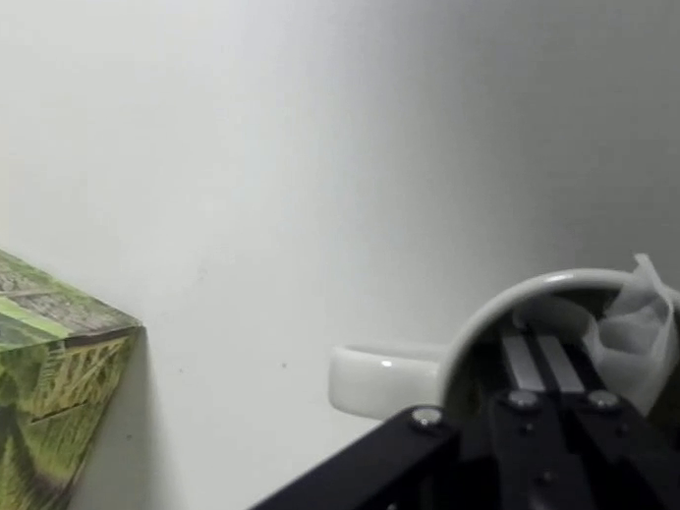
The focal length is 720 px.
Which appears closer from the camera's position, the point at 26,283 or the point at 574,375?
the point at 574,375

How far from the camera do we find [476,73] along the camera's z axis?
0.254 meters

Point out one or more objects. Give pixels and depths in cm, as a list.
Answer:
- crumpled white tea bag (637, 333): 15.2 cm

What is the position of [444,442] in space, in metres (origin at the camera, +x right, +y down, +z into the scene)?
(0.017, 0.030, 0.112)

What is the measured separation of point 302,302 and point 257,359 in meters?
0.029

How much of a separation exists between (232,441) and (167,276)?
0.070 m

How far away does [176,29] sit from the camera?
0.926 feet

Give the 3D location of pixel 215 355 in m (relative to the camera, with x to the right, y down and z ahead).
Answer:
(-0.048, 0.039, 0.285)

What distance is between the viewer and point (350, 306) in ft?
0.884

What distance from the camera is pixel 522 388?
0.132 m

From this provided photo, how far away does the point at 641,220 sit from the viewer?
0.241 meters

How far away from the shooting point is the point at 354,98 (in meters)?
0.266

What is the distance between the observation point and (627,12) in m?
0.240

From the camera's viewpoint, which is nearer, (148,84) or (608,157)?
(608,157)

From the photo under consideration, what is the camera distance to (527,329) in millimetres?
160

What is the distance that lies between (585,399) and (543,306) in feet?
0.138

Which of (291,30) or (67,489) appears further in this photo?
(67,489)

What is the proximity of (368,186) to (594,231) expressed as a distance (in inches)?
3.25
